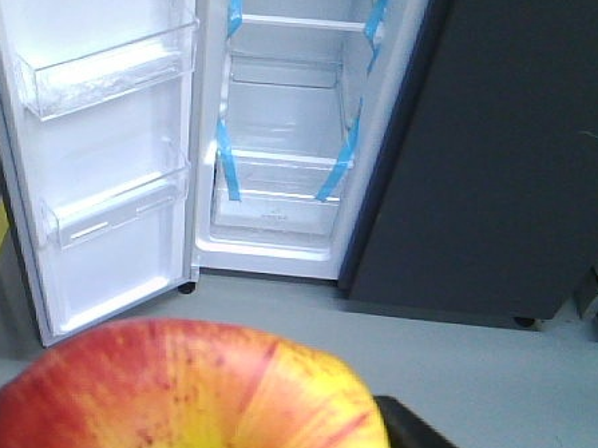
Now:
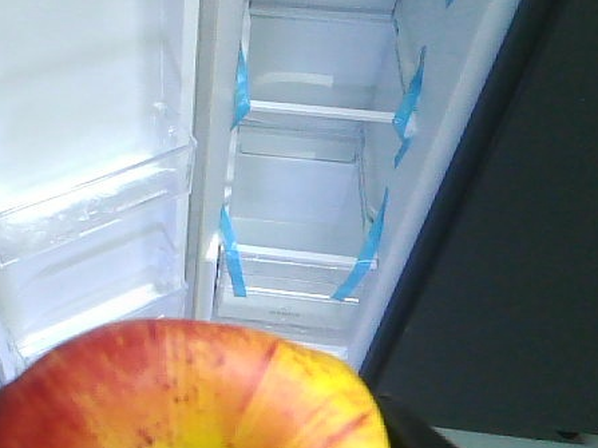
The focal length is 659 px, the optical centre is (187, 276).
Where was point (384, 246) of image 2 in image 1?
[359, 147]
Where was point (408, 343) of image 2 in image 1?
[381, 230]
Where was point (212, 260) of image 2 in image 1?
[209, 164]
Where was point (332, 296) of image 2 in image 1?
[316, 196]
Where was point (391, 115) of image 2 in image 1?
[362, 25]
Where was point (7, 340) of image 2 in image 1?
[42, 208]
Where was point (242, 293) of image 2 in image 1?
[237, 197]
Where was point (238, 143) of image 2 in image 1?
[231, 72]
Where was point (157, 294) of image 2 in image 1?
[165, 181]
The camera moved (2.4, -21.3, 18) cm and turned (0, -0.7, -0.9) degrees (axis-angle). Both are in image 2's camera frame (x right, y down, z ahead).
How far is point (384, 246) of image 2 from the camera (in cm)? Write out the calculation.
Same point in image 1: (359, 147)
Lens distortion: small
Without the rotation = (359, 147) rotated by (0, 0.7, 0.9) degrees = (370, 149)
Disparity in y = 149 − 246 = -97 px
Pixels from centre = 149 − 276 = -127 px
Depth = (focal length × move down − pixels from centre × move ahead) / disparity = (659 × (-21.3) − (-127) × 18) / (-97) = (-14036.7 − (-2286)) / (-97) = -11750.7 / (-97) = 121.1 cm
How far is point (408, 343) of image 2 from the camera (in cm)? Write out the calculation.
Same point in image 1: (381, 230)
Lens distortion: small
Without the rotation = (381, 230) rotated by (0, 0.7, 0.9) degrees = (390, 233)
Disparity in y = 233 − 343 = -110 px
Pixels from centre = 233 − 276 = -43 px
Depth = (focal length × move down − pixels from centre × move ahead) / disparity = (659 × (-21.3) − (-43) × 18) / (-110) = (-14036.7 − (-774)) / (-110) = -13262.7 / (-110) = 120.6 cm
